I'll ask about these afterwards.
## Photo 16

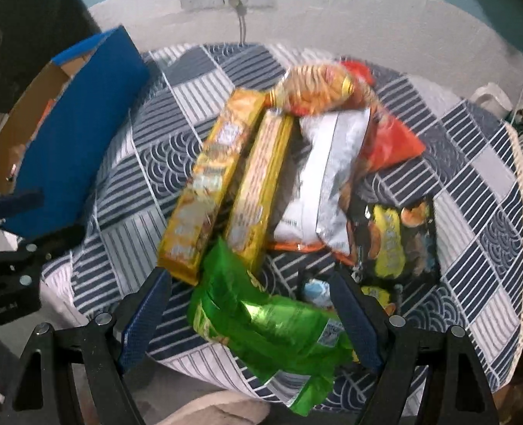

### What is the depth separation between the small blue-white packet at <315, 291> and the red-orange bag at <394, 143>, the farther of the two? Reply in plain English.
Seen from the camera, the red-orange bag at <394, 143> lies further off than the small blue-white packet at <315, 291> by about 4.4 cm.

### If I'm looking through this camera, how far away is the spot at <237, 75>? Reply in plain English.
The image puts the spot at <237, 75> at a depth of 27.6 cm.

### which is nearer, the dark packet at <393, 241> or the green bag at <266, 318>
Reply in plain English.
In this photo, of the dark packet at <393, 241> and the green bag at <266, 318>, the one closer to the camera is the green bag.

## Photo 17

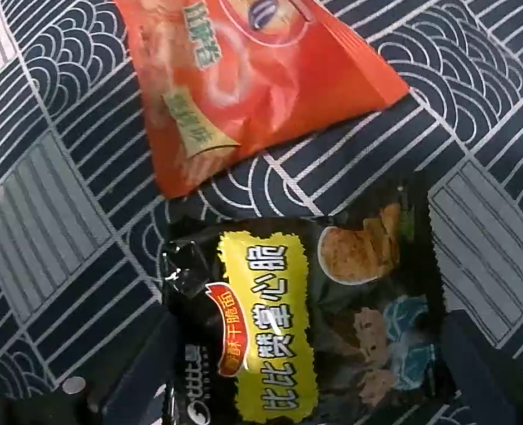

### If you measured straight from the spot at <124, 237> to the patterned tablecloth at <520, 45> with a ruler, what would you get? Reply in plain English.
A string stretched from the spot at <124, 237> to the patterned tablecloth at <520, 45> would measure 23.3 cm.

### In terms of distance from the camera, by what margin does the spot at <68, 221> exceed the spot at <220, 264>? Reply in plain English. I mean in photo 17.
Depth-wise, the spot at <68, 221> exceeds the spot at <220, 264> by 3.5 cm.

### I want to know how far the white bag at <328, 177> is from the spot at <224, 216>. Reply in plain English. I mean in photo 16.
distance from the white bag at <328, 177> to the spot at <224, 216> is roughly 9.4 cm

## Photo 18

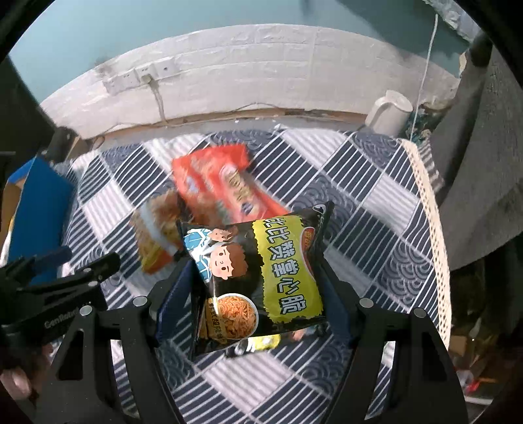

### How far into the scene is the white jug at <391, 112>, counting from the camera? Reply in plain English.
The range from the camera to the white jug at <391, 112> is 53.0 cm.

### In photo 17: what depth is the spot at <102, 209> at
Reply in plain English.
The spot at <102, 209> is at a depth of 14.6 cm.

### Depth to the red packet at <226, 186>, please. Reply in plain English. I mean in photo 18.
The camera is separated from the red packet at <226, 186> by 22.6 cm.

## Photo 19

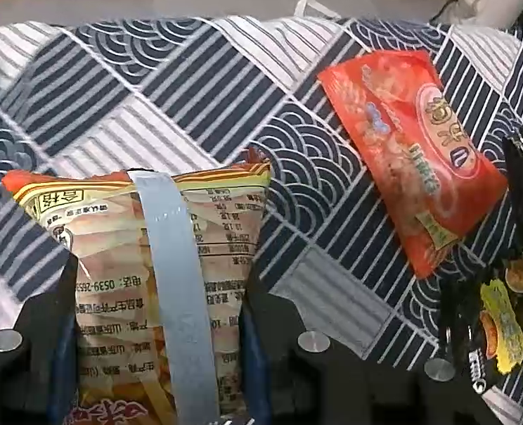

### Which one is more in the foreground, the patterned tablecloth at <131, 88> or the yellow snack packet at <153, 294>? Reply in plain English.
When the patterned tablecloth at <131, 88> and the yellow snack packet at <153, 294> are compared by distance to the camera, the closer is the yellow snack packet.

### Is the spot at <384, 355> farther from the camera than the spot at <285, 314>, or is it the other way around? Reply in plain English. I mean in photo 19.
Of the spot at <384, 355> and the spot at <285, 314>, the one sitting further away is the spot at <384, 355>.

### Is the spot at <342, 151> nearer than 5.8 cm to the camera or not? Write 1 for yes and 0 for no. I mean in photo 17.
0

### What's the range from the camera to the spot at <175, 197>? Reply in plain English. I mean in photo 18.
Along the camera's viewing axis, the spot at <175, 197> is 22.9 cm out.

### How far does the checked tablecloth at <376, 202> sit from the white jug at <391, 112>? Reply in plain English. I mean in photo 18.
From the white jug at <391, 112> to the checked tablecloth at <376, 202> it is 54.8 cm.

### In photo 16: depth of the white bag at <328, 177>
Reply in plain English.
In camera coordinates, the white bag at <328, 177> has a depth of 17.2 cm.

